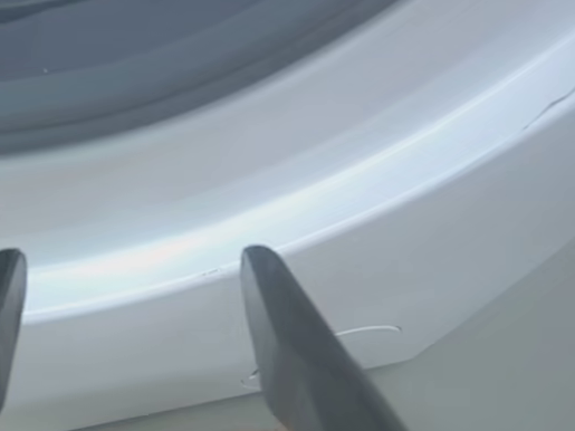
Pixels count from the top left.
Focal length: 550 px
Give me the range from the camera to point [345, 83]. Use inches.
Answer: About 8 inches from the camera.
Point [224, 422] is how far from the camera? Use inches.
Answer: Its depth is about 17 inches.
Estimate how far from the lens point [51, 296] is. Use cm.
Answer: The depth is 23 centimeters.
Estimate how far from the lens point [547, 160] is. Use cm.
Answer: I'd say 26 centimeters.
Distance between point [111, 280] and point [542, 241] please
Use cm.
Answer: Just about 23 centimeters.
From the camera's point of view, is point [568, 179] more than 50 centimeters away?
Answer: No
